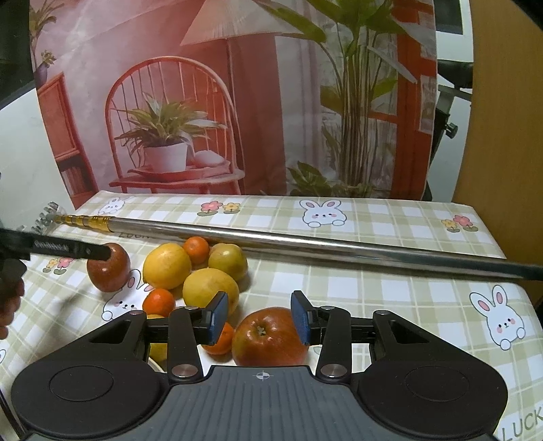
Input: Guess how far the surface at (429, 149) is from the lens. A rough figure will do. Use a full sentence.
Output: Measured from the camera, the surface at (429, 149) is 52 cm away.
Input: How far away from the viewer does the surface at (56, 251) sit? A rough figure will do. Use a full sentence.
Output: The range from the camera to the surface at (56, 251) is 19 cm.
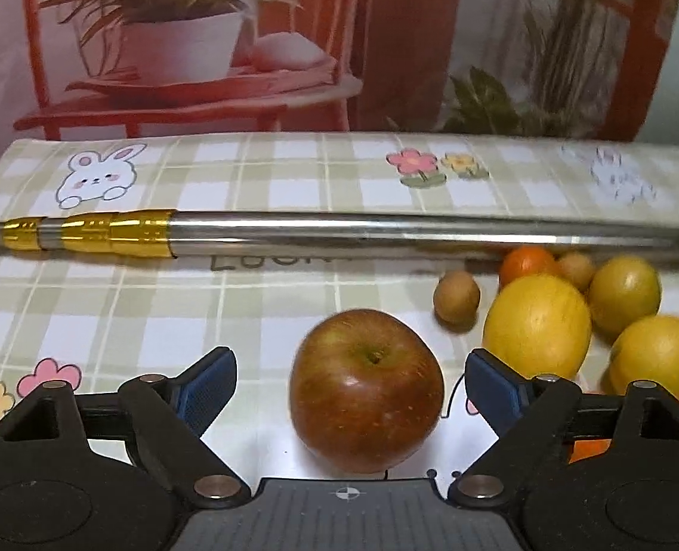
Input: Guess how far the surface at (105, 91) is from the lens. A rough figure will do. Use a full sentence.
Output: Measured from the camera, the surface at (105, 91) is 47 cm away.
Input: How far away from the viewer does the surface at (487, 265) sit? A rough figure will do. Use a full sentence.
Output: The range from the camera to the surface at (487, 265) is 27 cm.
